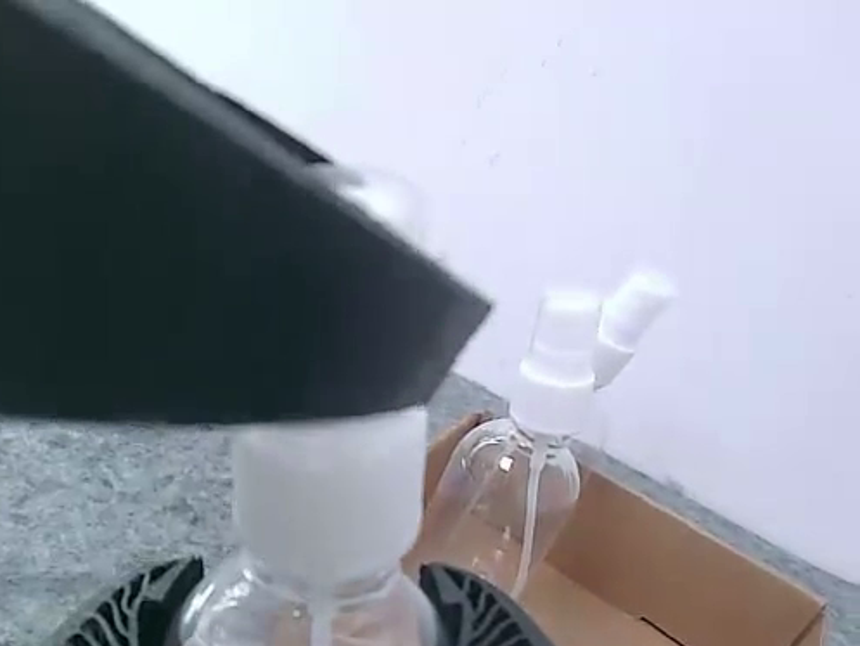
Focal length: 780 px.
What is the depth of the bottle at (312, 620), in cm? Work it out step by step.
True span ~ 3.6 cm
Opposite edges: (180, 620), (436, 620)
Apparent span = 436 - 180 = 256 px
Distance = focal length * true span / apparent span = 780 * 3.6 / 256 = 11.0 cm
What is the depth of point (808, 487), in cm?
43.1
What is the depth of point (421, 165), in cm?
47.5
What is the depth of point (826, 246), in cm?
38.8
